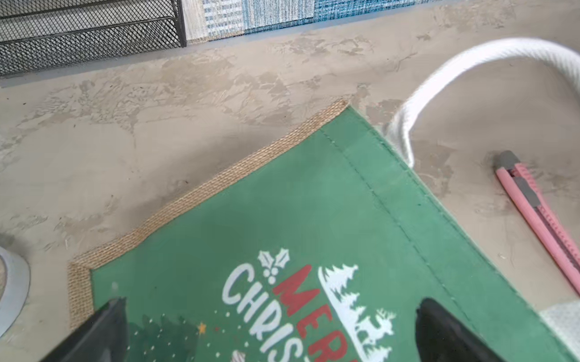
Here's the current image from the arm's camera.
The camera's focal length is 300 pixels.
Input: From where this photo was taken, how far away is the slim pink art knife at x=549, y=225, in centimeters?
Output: Roughly 34.7 cm from the viewpoint.
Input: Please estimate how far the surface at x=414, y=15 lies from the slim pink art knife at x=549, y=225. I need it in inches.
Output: The distance is about 14.3 in.
